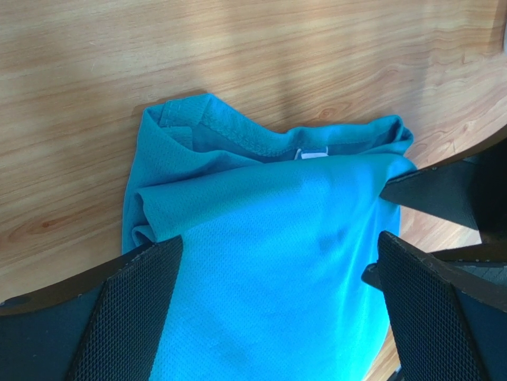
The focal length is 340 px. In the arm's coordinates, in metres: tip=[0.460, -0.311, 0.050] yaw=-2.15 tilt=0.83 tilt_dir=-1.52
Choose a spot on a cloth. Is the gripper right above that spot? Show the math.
Cloth: pixel (278, 218)
Where the gripper would land: (259, 226)
Offset right in the picture ~ 0.010 m
Offset up in the picture ~ 0.001 m
Picture right, in the arm's axes = (cos(yaw), sin(yaw)) = (cos(-2.15), sin(-2.15)) = (-0.547, -0.837)
Picture up, in the arm's axes = (-sin(yaw), cos(yaw)) = (0.837, -0.547)
Move = offset right * picture right + offset up * picture up = 0.010 * (-0.547, -0.837) + 0.001 * (0.837, -0.547) = (-0.005, -0.009) m
New position = tip + move = (0.460, -0.311) + (-0.005, -0.009) = (0.455, -0.320) m
Length of the move = sqrt((-0.005)**2 + (-0.009)**2) = 0.010 m
Lined up (within 0.02 m)? 0.010 < 0.02, so yes
